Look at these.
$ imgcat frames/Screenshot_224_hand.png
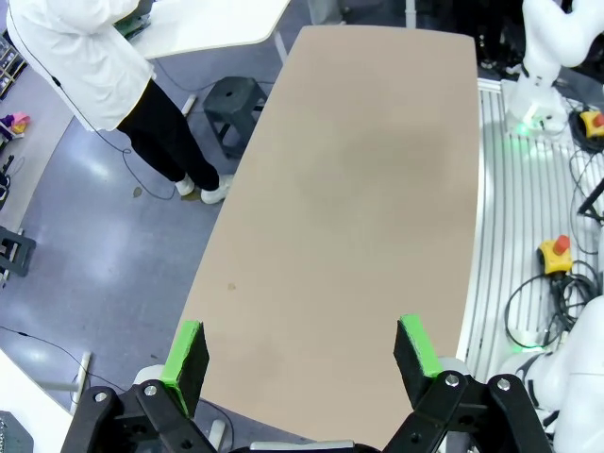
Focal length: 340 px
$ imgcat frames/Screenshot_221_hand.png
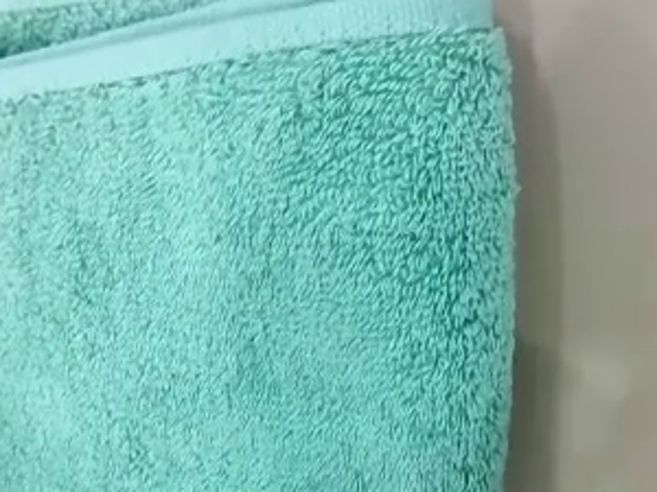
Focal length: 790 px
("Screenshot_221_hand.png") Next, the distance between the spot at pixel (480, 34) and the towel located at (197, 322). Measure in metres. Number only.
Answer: 0.076
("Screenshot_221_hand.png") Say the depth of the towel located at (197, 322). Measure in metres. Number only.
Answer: 0.153
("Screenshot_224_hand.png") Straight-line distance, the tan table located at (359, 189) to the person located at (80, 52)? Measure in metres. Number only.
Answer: 1.055
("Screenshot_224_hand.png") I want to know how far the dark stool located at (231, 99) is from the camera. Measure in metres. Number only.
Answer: 1.690
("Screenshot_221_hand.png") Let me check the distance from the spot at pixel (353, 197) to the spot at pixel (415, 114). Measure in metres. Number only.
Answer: 0.018
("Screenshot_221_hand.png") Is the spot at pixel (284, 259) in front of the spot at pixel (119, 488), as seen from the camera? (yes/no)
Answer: yes
